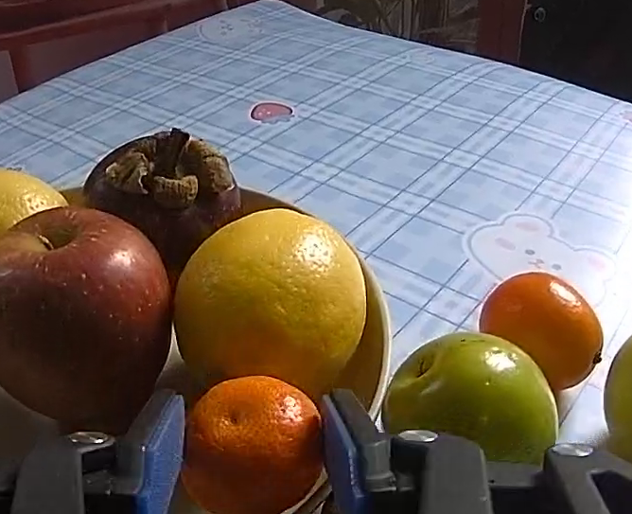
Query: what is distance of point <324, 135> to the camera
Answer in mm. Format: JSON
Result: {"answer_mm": 383}
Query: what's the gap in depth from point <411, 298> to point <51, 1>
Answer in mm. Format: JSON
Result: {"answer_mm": 495}
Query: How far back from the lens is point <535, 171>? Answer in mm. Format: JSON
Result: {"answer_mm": 340}
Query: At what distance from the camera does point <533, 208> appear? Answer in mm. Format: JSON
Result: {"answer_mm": 315}
